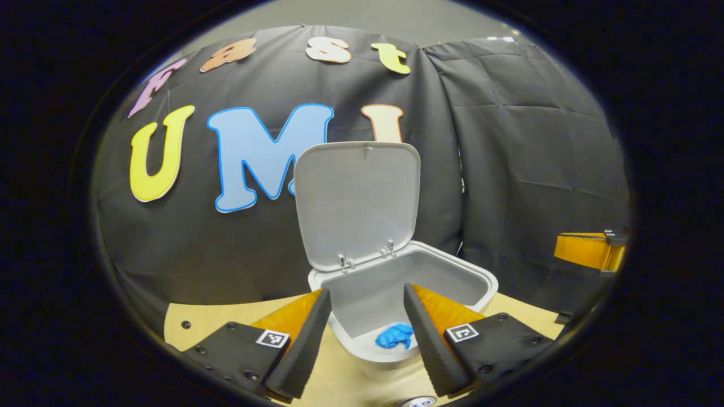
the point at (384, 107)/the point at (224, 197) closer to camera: The point at (224, 197).
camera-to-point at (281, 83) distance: 17 in.
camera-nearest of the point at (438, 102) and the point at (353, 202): The point at (353, 202).
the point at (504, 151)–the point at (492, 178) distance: 8 in.
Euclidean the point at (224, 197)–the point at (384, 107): 28 in.
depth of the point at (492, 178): 25 in.
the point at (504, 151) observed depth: 25 in.
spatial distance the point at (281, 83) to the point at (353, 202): 23 in.
